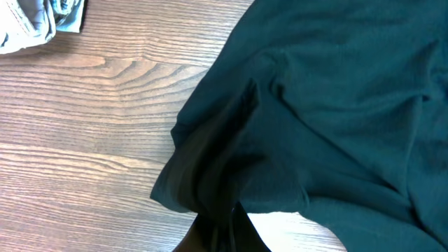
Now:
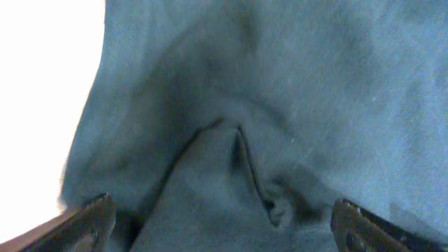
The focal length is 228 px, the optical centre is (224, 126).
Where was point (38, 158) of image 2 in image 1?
[109, 143]
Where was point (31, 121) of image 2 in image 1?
[104, 126]
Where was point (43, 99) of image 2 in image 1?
[108, 115]
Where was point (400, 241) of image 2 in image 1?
on the gripper
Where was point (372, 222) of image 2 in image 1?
on the gripper
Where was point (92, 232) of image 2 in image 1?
on the gripper
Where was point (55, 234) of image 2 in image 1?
on the gripper
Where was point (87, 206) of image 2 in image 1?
on the gripper
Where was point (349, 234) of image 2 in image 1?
on the gripper
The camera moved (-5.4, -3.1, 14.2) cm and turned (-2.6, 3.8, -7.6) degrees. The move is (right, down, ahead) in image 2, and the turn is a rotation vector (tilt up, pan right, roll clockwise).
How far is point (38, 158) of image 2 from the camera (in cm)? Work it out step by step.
Same point in image 1: (109, 143)
Lens distortion: small
Corrected for the turn = (109, 143) rotated by (2.6, -3.8, 7.6) degrees = (89, 116)
Parallax in x = 89 - 38 = 51 px
Pixels from centre = 89 - 224 = -135 px
Depth = (focal length * move right - pixels from centre * move ahead) / parallax = (228 * (-5.4) - (-135) * 14.2) / 51 = (-1231.2 - (-1917)) / 51 = 685.8 / 51 = 13.4 cm
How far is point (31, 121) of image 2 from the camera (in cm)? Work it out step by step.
Same point in image 1: (104, 126)
Lens distortion: small
Corrected for the turn = (104, 126) rotated by (2.6, -3.8, 7.6) degrees = (85, 98)
Parallax in x = 85 - 31 = 54 px
Pixels from centre = 85 - 224 = -139 px
Depth = (focal length * move right - pixels from centre * move ahead) / parallax = (228 * (-5.4) - (-139) * 14.2) / 54 = (-1231.2 - (-1973.8)) / 54 = 742.6 / 54 = 13.8 cm
